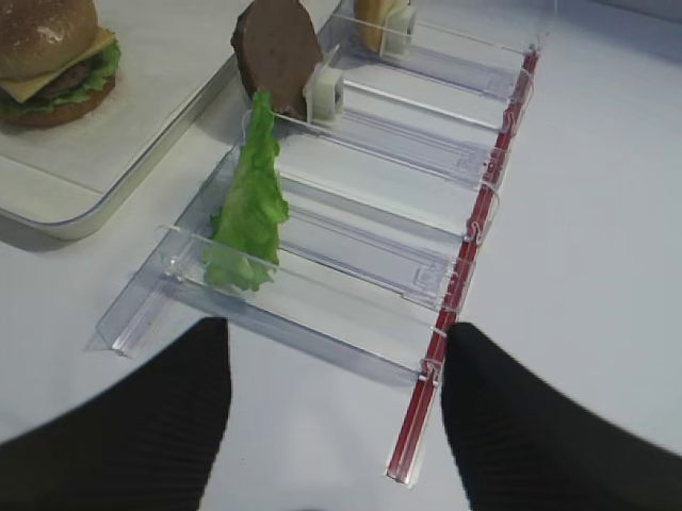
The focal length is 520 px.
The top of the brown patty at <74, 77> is 1.5 in above the tabletop.
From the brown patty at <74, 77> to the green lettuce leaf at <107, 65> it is 1.2 in.
